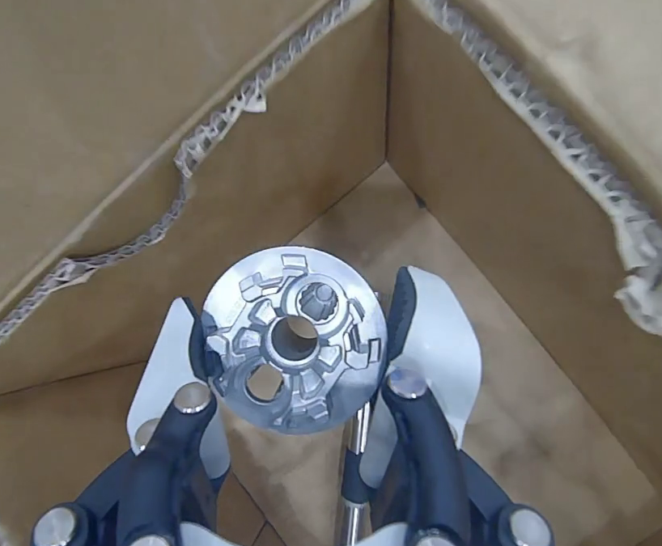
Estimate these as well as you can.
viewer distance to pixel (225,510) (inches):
9.4
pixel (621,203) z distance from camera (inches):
4.0
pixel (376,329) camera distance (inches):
4.4
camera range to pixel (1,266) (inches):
4.6
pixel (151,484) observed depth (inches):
2.7
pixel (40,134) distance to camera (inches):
3.7
